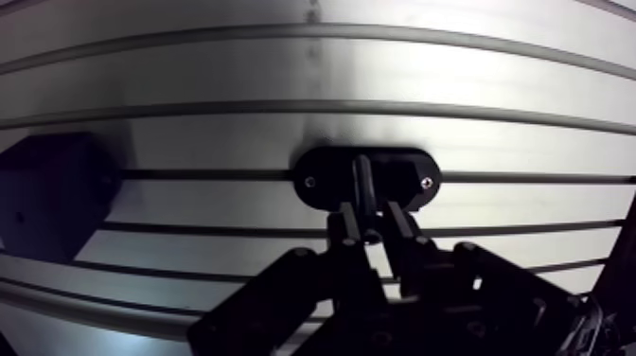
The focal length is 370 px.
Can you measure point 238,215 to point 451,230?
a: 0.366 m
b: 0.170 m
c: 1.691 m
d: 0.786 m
b: 0.170 m

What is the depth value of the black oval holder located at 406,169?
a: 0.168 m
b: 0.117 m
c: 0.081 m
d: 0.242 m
d: 0.242 m

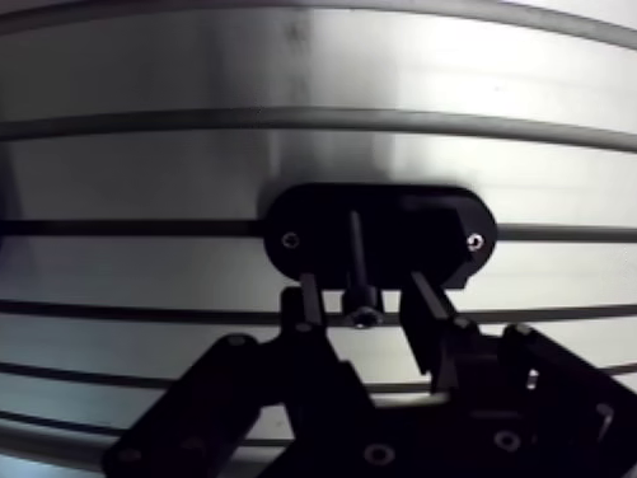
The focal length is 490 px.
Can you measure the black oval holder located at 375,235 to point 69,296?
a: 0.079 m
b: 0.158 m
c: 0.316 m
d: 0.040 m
b: 0.158 m

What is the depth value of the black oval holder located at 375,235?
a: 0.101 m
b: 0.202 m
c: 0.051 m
b: 0.202 m

